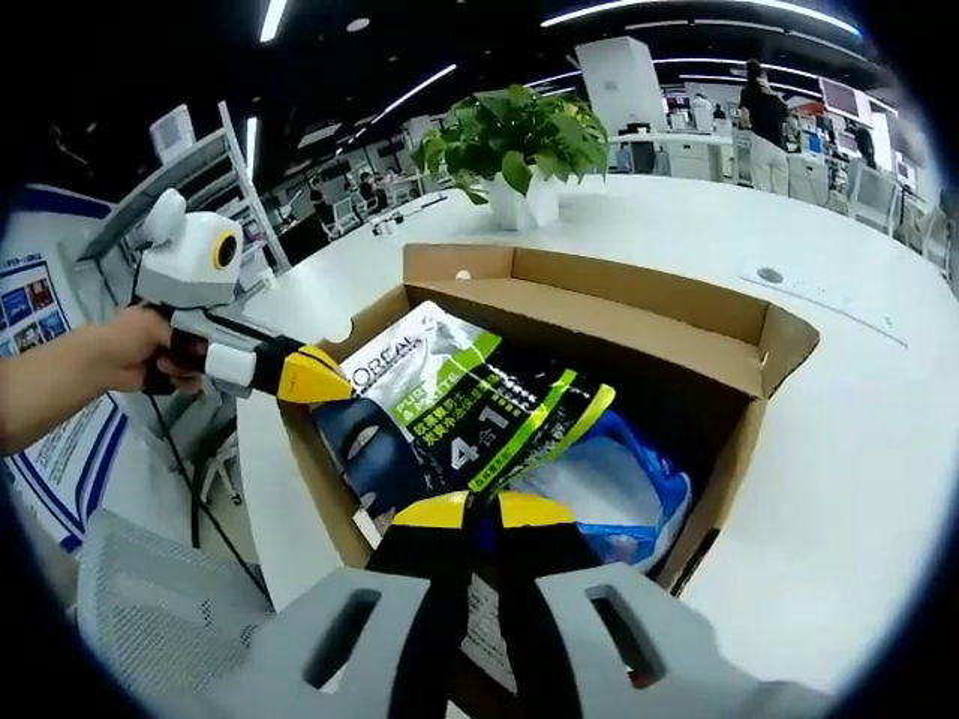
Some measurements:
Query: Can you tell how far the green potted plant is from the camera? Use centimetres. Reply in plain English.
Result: Relative to the camera, the green potted plant sits at a depth of 44.8 cm.
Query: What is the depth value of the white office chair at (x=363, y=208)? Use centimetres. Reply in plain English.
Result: From the lens, the white office chair at (x=363, y=208) is about 506.6 cm away.
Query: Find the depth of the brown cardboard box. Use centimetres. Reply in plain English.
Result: In this image, the depth of the brown cardboard box is roughly 11.9 cm.
